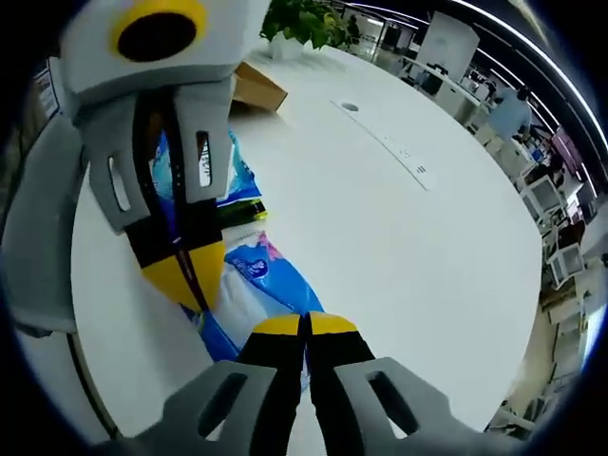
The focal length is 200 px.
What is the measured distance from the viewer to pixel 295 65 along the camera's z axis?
53.4 cm

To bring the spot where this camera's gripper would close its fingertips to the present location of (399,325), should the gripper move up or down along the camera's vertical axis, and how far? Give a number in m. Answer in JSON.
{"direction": "down", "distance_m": 0.052}

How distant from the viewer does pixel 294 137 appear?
0.30 meters

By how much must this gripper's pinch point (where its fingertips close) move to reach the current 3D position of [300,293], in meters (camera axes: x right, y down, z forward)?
(-0.014, -0.007, 0.007)

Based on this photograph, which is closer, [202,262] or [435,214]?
[202,262]

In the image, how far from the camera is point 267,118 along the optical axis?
0.32 m

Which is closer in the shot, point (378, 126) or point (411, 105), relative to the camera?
point (378, 126)

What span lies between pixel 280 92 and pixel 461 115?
3039 mm

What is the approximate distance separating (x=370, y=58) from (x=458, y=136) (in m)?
4.87

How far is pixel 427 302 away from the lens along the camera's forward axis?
0.19 m

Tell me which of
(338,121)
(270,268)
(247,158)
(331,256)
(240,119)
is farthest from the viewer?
(338,121)

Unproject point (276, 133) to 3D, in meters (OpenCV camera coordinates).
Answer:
(-0.045, -0.147, 0.297)

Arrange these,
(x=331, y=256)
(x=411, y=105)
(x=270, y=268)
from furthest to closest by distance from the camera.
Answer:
(x=411, y=105), (x=331, y=256), (x=270, y=268)

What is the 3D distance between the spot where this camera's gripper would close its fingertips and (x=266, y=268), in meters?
0.05

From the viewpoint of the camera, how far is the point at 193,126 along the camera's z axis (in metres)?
0.07

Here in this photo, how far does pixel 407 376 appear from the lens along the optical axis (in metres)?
0.04

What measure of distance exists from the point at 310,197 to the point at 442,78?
3232 mm

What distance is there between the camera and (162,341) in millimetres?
132

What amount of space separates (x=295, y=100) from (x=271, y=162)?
21.5 cm

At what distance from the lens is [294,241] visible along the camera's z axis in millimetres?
208

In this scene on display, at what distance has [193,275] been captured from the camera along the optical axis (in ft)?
0.32

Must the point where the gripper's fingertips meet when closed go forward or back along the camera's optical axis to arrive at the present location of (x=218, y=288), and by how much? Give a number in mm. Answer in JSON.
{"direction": "back", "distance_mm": 23}

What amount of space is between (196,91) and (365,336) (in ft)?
0.74

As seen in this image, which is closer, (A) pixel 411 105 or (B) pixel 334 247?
(B) pixel 334 247

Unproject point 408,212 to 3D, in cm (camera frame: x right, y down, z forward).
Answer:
(14.6, -1.7, 25.4)

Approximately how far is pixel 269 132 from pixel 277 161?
73 mm

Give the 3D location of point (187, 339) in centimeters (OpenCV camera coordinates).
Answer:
(-11.0, 10.7, 14.1)
